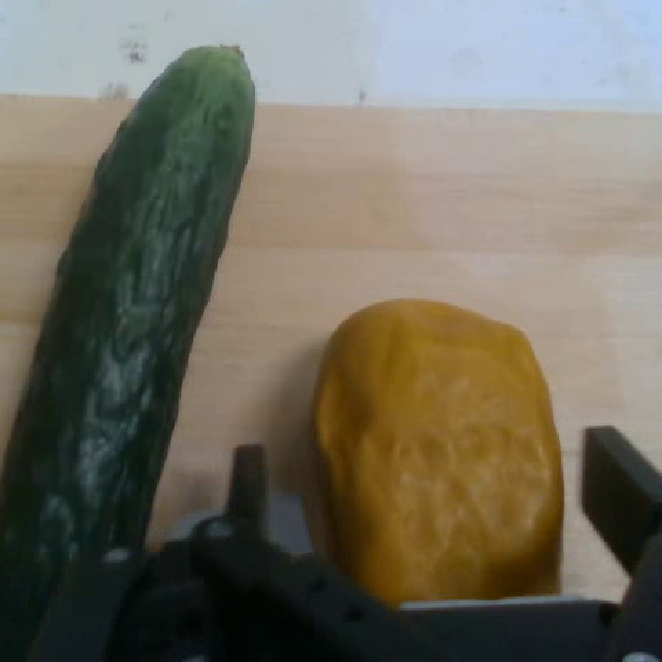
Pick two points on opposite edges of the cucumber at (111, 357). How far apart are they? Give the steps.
Physical size ≈ 3.8 cm
Edge pixels: (39, 338), (184, 377)
Size in the image = √((184 − 39)² + (377 − 338)²) = 150 px
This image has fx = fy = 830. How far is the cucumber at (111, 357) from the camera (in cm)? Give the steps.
Depth = focal length × physical size / size in the image = 830 × 3.8 / 150 = 21.0 cm
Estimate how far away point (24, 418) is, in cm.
20.6
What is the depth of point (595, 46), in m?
0.29
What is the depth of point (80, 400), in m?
0.20
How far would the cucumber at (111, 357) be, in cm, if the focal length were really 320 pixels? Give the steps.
Depth = focal length × physical size / size in the image = 320 × 3.8 / 150 = 8.1 cm
